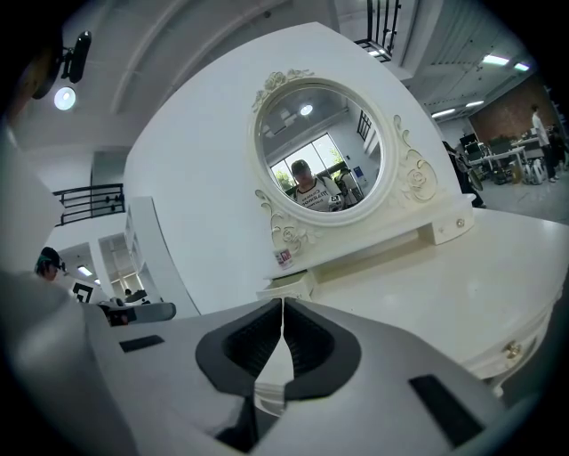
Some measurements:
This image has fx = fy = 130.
(1) How far is the drawer at pixel (290, 286) from where the picture was taken? Report lengths in cm. Leave out the unit.
Solution: 36.2
(2) depth from camera for pixel (228, 146)
Report lengths in cm. Leave out the unit.
Solution: 60.5
(3) So how far away from us is pixel (356, 272) in this picture? Report lengths in cm. Leave out the unit.
Solution: 38.4
(4) Depth reading at pixel (356, 117)? Report lengths in cm. Leave out the unit.
Solution: 37.2
